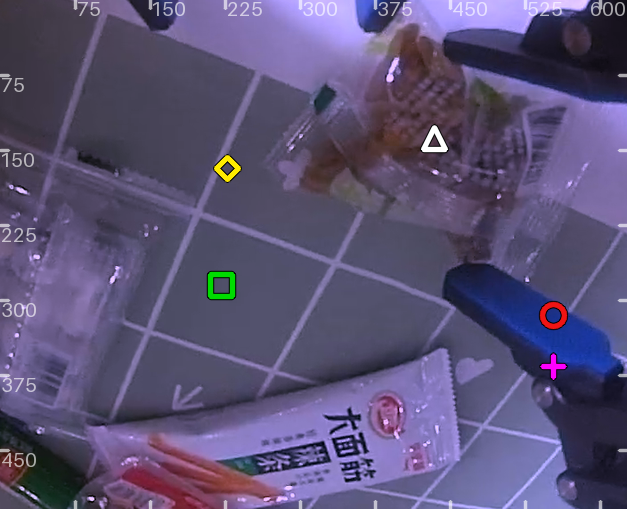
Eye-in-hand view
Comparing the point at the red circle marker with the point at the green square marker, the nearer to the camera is the point at the red circle marker.
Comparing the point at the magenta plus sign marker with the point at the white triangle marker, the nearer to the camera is the point at the magenta plus sign marker.
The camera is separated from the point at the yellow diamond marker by 197 millimetres.
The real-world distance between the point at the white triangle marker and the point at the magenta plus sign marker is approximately 68 millimetres.
